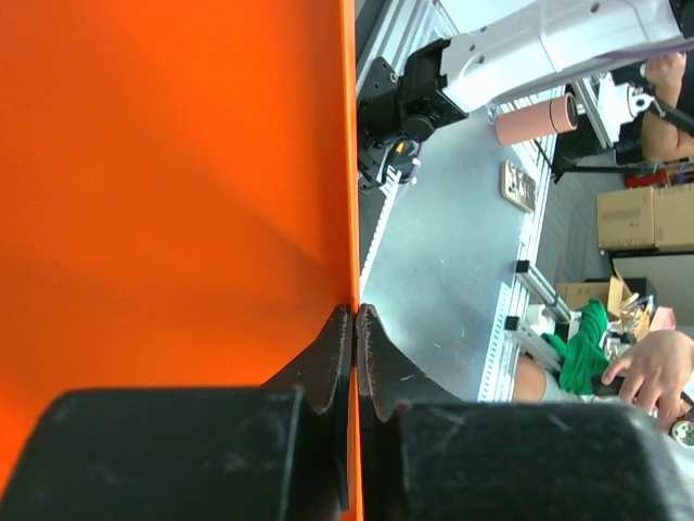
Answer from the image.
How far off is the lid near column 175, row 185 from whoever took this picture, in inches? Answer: Approximately 5.2 inches.
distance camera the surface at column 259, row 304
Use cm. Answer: Looks like 14.5 centimeters.
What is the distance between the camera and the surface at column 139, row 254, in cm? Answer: The camera is 14.1 centimeters from the surface at column 139, row 254.
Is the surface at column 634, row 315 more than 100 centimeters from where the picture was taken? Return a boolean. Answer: True
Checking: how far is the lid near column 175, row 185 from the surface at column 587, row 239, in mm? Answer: Approximately 4199 millimeters.
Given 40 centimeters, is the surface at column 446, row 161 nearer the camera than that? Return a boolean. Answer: False
